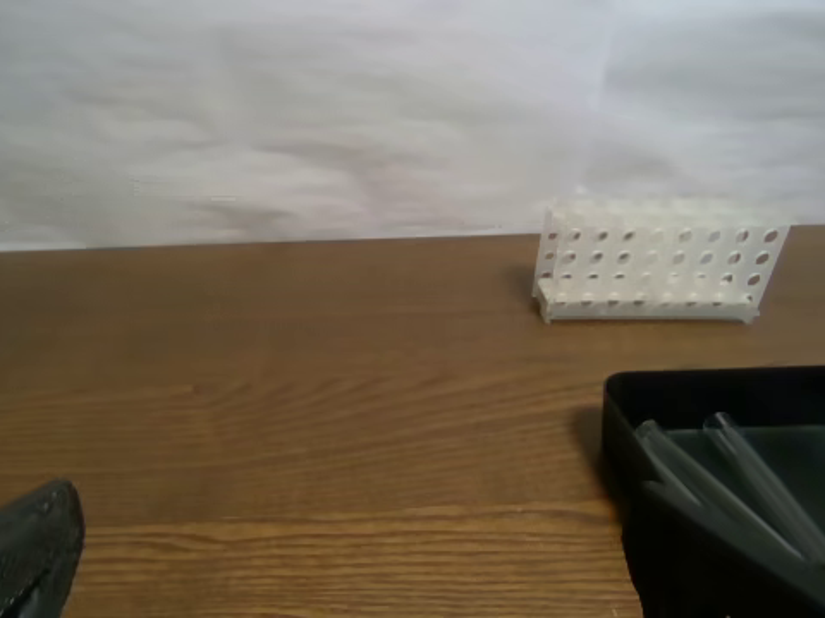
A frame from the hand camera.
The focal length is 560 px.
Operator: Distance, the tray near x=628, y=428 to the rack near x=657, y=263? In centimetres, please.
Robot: 20.7cm
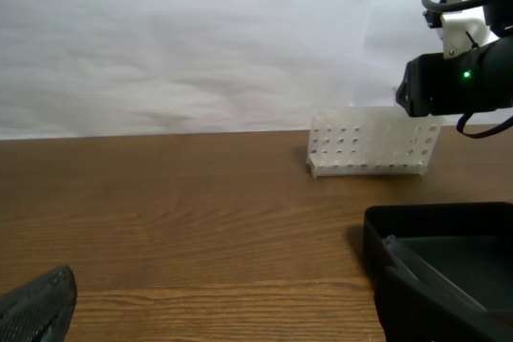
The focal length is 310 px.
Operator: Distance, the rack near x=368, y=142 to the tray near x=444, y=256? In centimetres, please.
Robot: 18.6cm
